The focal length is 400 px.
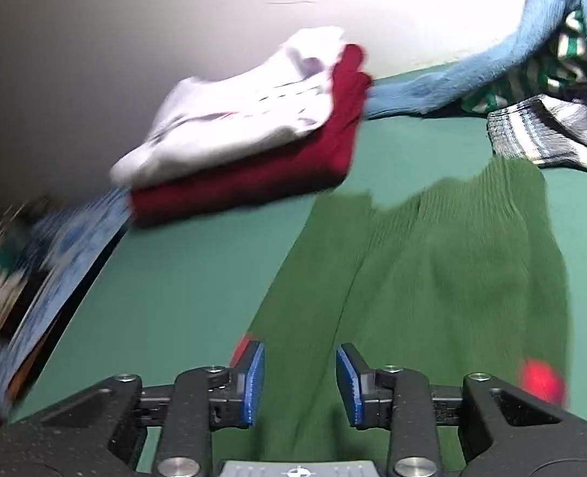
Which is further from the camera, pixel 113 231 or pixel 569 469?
pixel 113 231

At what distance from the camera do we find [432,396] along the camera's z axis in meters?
0.09

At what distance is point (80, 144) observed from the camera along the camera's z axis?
0.75 m

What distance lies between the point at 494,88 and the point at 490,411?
299 millimetres

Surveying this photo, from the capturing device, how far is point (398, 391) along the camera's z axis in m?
0.09

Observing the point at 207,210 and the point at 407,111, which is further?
the point at 207,210

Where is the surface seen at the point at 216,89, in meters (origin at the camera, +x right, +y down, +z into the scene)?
(-0.089, -0.173, 0.438)

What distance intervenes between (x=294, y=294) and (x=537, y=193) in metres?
0.17

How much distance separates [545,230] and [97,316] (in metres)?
0.43

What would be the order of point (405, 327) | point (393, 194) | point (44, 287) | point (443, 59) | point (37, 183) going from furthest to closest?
point (37, 183) > point (44, 287) > point (443, 59) > point (393, 194) > point (405, 327)

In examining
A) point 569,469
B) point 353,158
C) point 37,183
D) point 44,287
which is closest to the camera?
point 569,469

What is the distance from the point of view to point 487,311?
0.17 m

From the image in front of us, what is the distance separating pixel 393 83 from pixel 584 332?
327 millimetres

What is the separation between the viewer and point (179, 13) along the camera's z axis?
0.47 metres

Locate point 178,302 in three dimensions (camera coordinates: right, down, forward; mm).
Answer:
(-104, 57, 348)

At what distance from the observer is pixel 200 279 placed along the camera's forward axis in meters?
0.35

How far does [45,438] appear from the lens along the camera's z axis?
5.4 centimetres

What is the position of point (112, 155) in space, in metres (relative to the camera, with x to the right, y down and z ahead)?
(-0.364, -0.168, 0.743)

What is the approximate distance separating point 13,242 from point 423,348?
0.87 metres

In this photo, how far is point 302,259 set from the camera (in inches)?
11.42

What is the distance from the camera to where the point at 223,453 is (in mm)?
207

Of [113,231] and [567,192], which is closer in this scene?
[567,192]

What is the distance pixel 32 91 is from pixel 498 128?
835 mm
